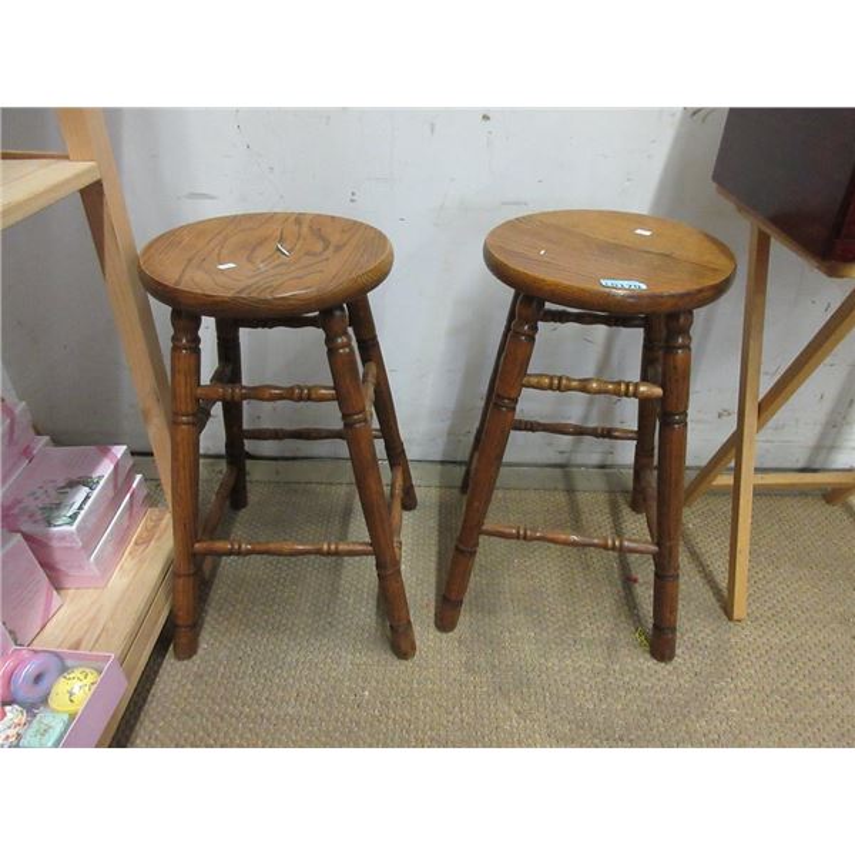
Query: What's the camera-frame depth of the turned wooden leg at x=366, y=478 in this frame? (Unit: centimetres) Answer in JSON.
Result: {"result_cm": 110.7}
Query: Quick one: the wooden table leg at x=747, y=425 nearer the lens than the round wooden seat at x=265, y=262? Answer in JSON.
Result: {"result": false}
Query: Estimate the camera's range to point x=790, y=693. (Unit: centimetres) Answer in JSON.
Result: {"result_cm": 121.7}
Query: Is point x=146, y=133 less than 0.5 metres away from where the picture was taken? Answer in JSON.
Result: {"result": false}
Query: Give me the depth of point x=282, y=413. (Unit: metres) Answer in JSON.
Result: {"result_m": 1.578}
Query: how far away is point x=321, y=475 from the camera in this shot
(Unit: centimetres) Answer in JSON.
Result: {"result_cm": 160.1}
